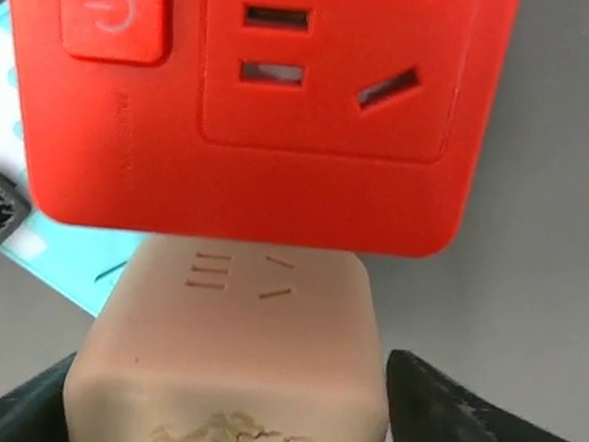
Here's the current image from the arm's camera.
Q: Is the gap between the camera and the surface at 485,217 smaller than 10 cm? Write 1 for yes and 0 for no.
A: 0
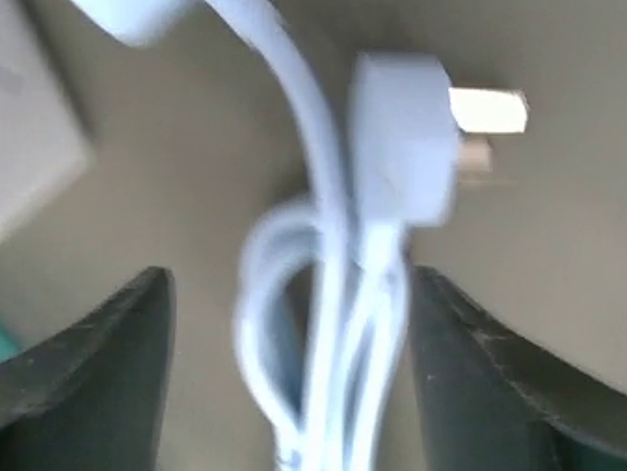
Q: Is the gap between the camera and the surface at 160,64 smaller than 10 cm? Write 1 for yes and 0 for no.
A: 0
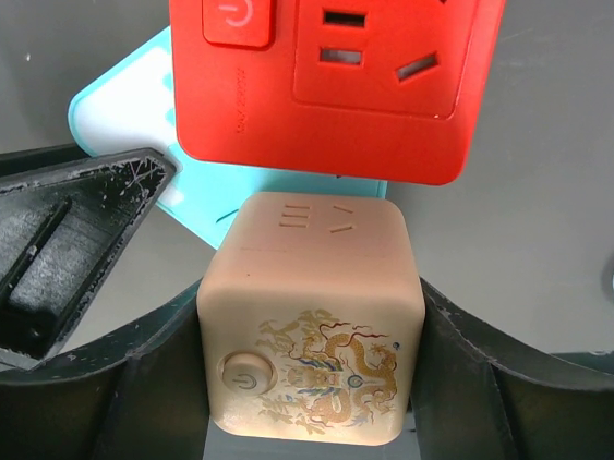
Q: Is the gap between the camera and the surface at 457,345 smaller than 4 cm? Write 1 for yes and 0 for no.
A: 0
